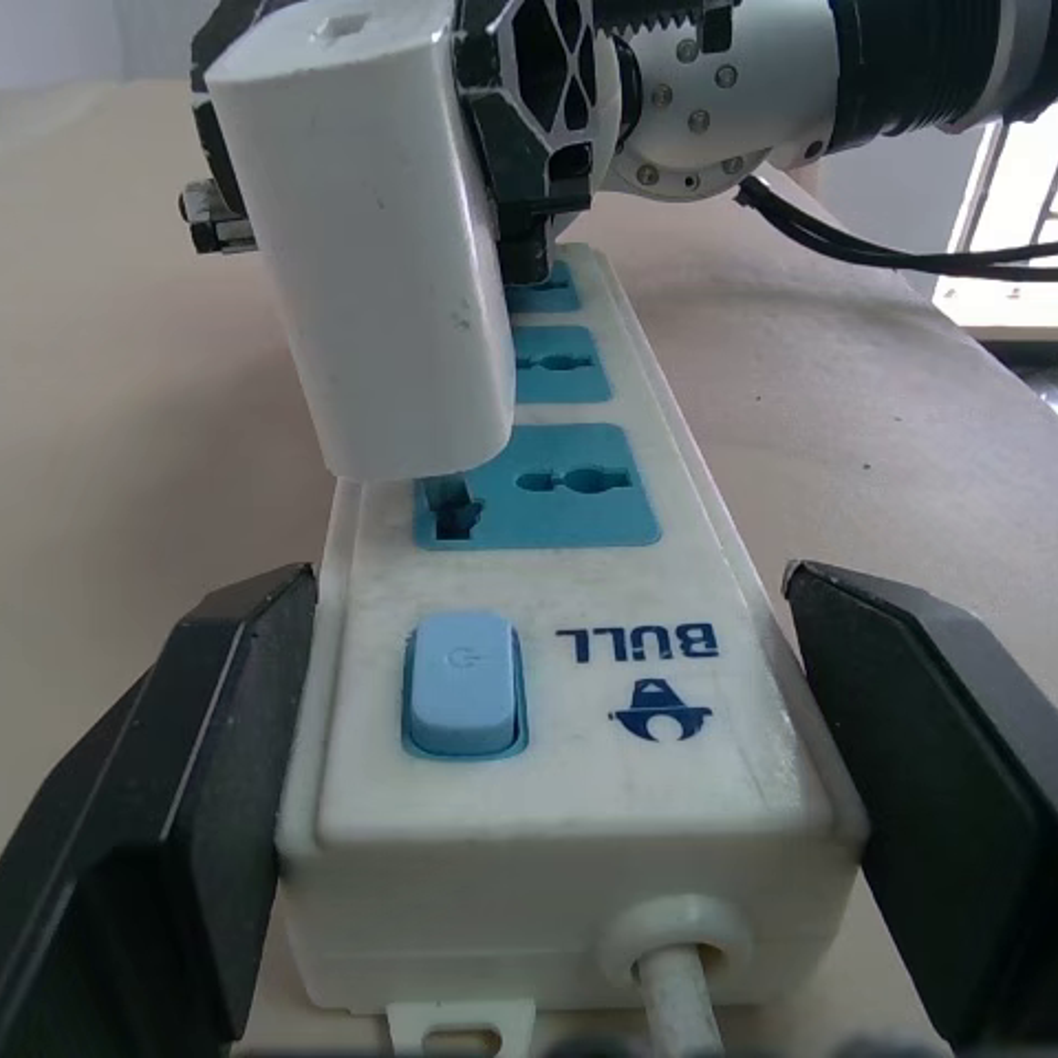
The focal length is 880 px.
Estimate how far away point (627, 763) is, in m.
0.088
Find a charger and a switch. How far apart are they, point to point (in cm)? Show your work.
Charger: at (391, 243), depth ~ 8.8 cm
Switch: at (459, 686), depth ~ 9.2 cm
Difference across the image ~ 4.6 cm
Depth difference = 9.2 - 8.8 = 0.4 cm
Total distance = sqrt(difference across the image**2 + depth difference**2) = sqrt(4.6**2 + 0.4**2) = 4.6 cm
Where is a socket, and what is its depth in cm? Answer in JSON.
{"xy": [534, 492], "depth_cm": 13.2}
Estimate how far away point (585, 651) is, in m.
0.102
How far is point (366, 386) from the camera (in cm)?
10.3
